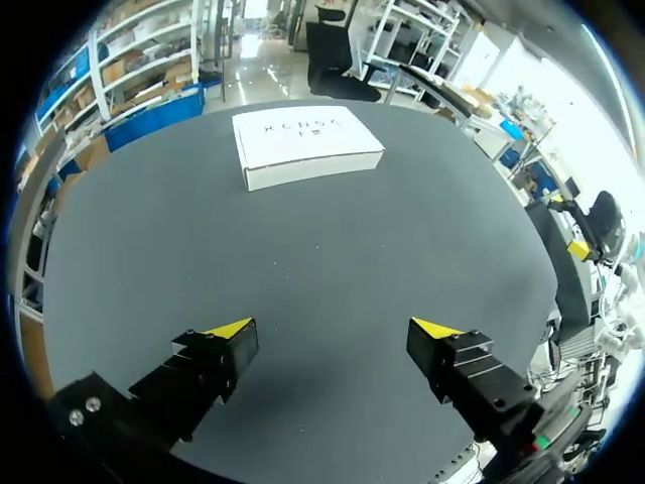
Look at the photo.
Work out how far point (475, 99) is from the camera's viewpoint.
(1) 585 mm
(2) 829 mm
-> 2
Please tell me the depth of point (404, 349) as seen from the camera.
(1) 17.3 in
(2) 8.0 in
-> 2
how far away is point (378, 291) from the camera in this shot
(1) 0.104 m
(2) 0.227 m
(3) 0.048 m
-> 2
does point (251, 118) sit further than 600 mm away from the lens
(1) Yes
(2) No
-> 2
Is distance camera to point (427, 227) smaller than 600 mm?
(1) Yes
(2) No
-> 1
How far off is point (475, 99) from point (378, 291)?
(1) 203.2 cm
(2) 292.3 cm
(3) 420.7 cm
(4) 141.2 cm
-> 4
